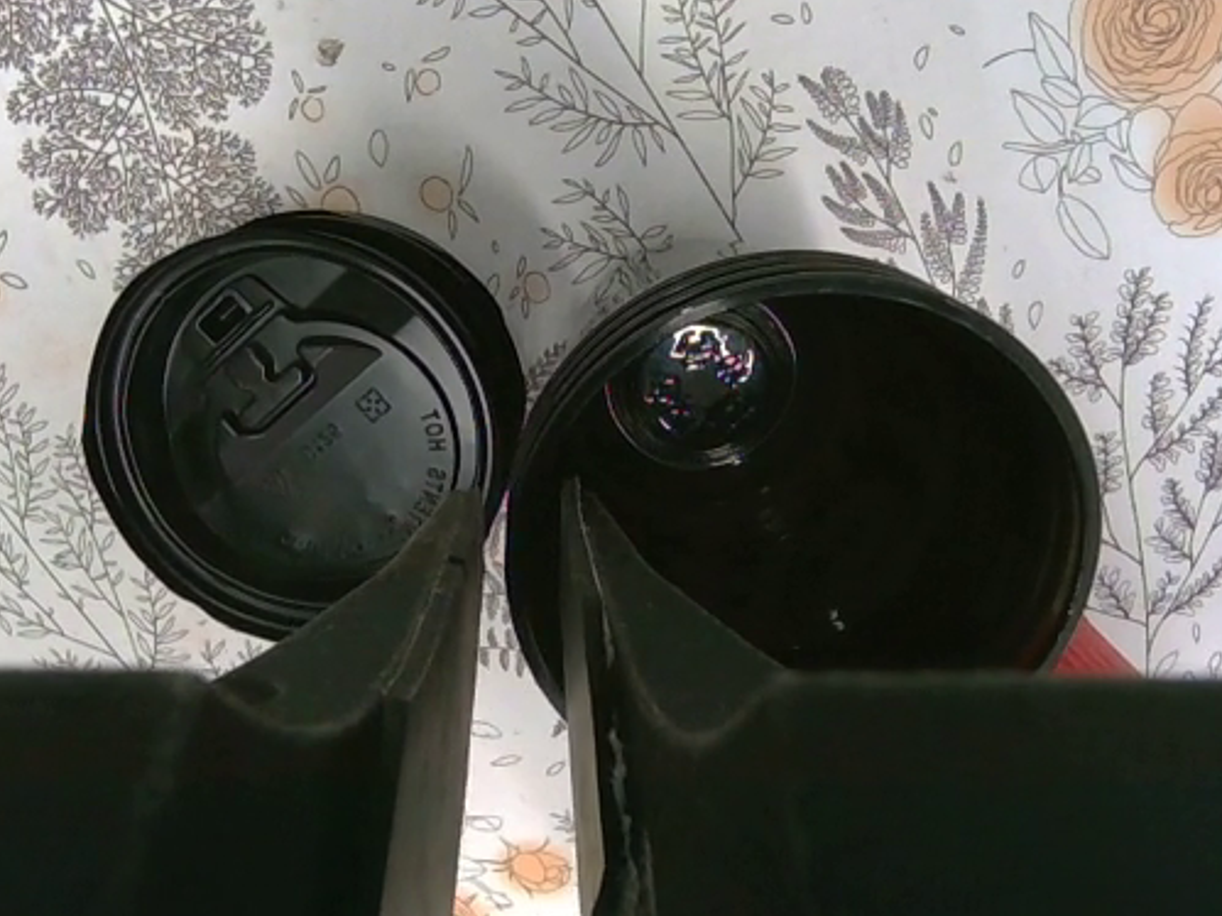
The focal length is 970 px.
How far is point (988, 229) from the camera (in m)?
0.239
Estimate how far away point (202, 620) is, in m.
0.275
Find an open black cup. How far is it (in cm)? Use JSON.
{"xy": [848, 449], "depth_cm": 19.3}
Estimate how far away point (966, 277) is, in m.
0.243
